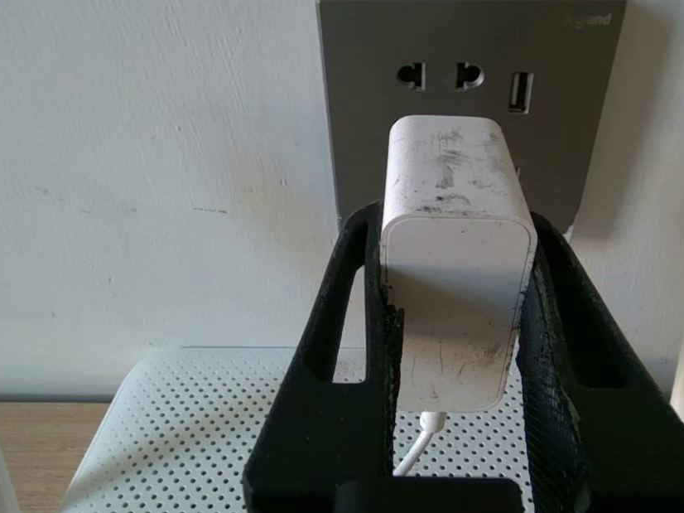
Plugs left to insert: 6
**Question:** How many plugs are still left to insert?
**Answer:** There are 6 plugs left to insert.

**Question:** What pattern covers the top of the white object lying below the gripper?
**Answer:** Rows of small round holes

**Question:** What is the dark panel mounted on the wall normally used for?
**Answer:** It is used to supply electricity to devices that are plugged into it.

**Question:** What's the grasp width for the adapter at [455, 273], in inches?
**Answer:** 1.1

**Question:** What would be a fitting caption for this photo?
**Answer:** A black gripper holds a scuffed white power adapter in front of a dark grey wall socket.

